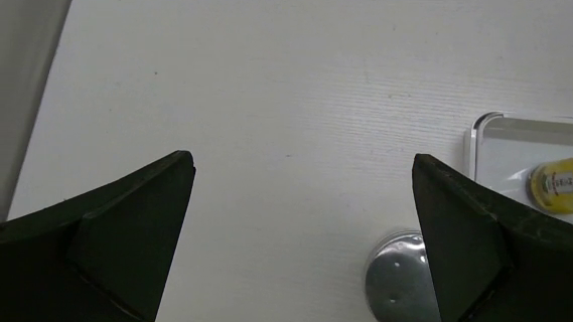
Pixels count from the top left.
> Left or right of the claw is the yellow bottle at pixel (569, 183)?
right
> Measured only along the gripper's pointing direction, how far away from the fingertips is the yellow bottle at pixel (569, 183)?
5.6 cm
